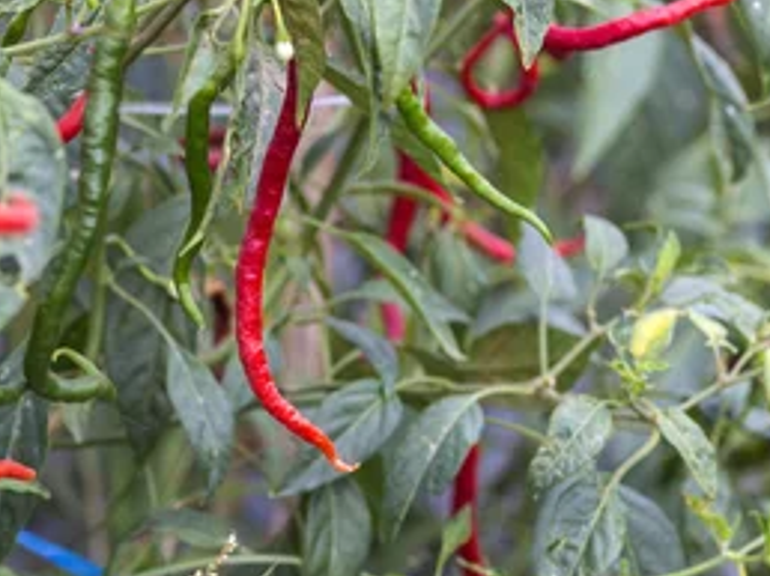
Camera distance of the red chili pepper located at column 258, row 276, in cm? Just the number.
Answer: 86.9
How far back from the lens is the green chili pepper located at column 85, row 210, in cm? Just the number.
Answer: 80.5
